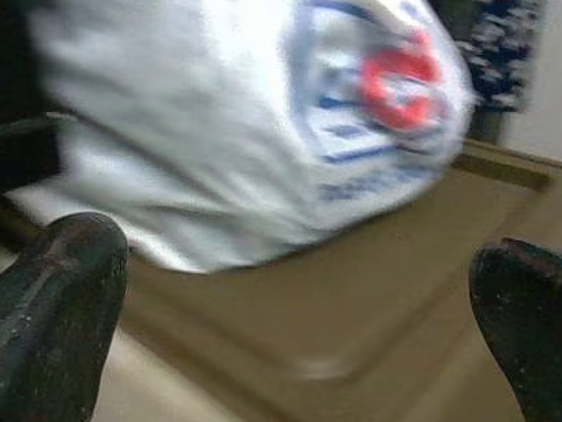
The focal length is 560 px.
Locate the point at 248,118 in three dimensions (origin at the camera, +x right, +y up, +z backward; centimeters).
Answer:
(-1.7, 4.9, -29.8)

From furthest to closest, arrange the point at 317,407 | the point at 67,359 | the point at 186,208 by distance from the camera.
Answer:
the point at 186,208
the point at 317,407
the point at 67,359

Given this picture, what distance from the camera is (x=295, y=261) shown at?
345 millimetres

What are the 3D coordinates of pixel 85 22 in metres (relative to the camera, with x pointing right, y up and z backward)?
(-0.102, 0.098, -0.288)

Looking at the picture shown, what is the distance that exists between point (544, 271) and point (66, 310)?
6.6cm

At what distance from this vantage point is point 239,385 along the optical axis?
0.245 m

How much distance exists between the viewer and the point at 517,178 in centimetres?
45.1

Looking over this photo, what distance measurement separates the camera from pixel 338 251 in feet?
1.174

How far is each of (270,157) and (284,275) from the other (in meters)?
0.072

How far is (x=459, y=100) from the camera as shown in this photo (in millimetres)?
383

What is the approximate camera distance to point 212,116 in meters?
0.289

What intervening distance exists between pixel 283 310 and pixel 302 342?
28 mm

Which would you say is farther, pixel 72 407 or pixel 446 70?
pixel 446 70

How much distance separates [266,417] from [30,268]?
178 millimetres

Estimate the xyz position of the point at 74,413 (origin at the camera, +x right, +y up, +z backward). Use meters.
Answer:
(-0.029, -0.028, -0.076)

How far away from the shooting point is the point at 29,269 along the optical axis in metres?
0.072

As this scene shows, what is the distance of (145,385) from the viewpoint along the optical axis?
243mm

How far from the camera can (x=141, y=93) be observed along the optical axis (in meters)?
0.286

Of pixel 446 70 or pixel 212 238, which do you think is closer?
pixel 212 238

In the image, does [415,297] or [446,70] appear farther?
[446,70]

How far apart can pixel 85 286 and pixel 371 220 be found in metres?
0.330

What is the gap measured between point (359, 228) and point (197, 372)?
6.85 inches

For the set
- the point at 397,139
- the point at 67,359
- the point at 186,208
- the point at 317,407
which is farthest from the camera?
the point at 397,139
